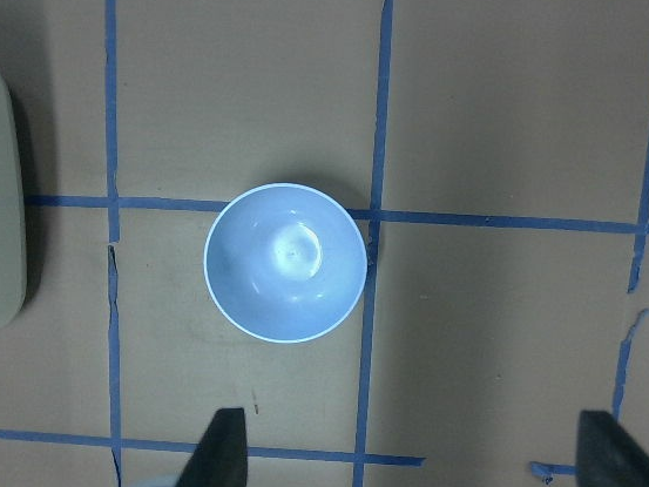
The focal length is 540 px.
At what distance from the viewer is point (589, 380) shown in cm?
50.4

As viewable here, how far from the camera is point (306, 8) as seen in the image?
0.47 metres

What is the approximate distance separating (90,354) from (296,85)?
32.4 cm

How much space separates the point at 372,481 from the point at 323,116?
1.165 feet

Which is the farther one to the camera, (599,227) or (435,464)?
(435,464)

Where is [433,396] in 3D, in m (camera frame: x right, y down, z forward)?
(0.105, 0.147, 0.517)

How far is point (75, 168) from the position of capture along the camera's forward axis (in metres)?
0.51

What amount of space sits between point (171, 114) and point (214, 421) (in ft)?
1.32

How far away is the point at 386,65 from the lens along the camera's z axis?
475 mm

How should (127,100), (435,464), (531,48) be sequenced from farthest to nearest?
(435,464) → (127,100) → (531,48)

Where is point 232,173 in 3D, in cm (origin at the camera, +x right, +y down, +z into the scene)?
(-8.3, -6.4, 50.0)

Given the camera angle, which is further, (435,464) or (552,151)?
(435,464)

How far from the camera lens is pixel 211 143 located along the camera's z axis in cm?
49.7

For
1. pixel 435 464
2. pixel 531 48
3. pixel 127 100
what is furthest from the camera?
pixel 435 464

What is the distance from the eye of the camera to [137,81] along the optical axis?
1.615ft

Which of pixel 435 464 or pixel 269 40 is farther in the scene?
pixel 435 464

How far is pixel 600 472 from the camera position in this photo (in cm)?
12.8

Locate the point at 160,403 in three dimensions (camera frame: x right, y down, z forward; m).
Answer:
(-0.161, 0.156, 0.539)

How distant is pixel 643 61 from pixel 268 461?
505mm

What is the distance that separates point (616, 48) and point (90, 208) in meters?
0.49

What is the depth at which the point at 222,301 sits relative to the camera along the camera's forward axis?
462 mm

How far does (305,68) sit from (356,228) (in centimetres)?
15.3

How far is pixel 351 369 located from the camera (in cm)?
52.0
